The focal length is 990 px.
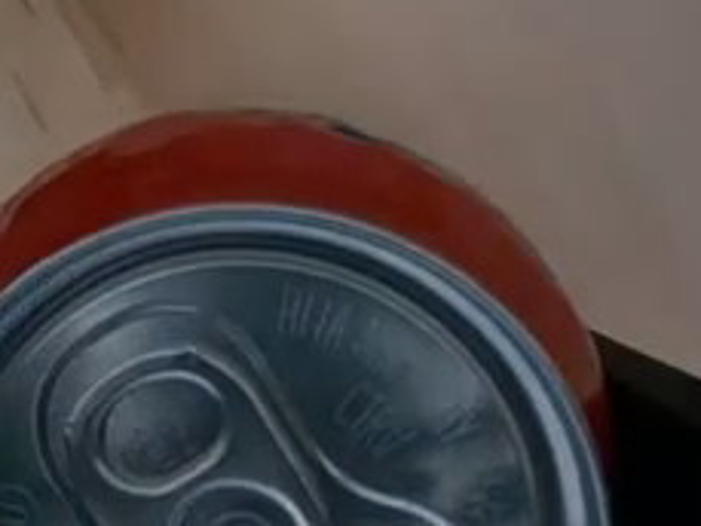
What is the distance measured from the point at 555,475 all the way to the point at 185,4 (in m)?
0.147

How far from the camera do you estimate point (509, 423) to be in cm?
8.5

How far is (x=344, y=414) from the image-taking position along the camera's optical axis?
0.273 feet

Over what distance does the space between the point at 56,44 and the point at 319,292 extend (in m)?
0.145

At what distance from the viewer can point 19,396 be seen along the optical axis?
80mm

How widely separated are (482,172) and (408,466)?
0.127 meters

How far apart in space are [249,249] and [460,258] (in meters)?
0.017

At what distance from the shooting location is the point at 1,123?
205 millimetres

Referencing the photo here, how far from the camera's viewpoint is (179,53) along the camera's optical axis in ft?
0.669

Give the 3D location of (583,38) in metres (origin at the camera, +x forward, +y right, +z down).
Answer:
(0.203, 0.044, -0.044)

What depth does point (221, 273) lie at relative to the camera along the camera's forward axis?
81 mm

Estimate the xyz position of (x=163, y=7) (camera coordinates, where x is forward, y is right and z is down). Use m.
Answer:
(0.204, -0.039, -0.054)

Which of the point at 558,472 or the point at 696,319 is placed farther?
the point at 696,319

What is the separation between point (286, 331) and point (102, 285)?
0.051 feet

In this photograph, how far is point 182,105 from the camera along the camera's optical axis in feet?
0.671

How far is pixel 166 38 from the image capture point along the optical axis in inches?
8.03

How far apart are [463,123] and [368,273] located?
5.01 inches

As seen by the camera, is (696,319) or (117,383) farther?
(696,319)

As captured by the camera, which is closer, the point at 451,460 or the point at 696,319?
the point at 451,460

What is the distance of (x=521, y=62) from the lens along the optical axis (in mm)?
204

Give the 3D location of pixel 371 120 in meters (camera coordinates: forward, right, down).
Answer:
(0.205, 0.004, -0.029)
